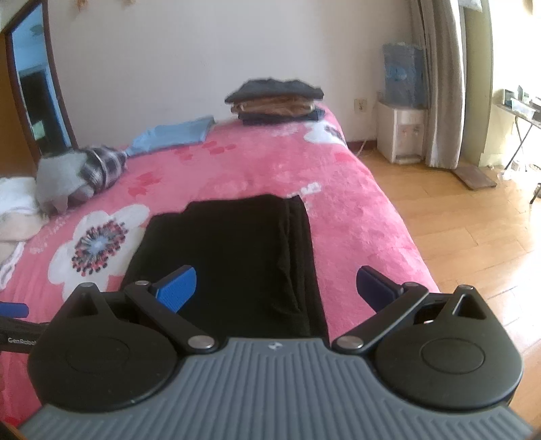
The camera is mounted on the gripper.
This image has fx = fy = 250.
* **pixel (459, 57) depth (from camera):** 0.870 metres.
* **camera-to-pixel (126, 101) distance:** 1.463 metres.
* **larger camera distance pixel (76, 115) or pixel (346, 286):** Pixel (76, 115).
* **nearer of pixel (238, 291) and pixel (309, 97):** Pixel (238, 291).
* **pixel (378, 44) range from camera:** 1.233 metres.
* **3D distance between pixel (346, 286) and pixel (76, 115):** 2.258 metres.
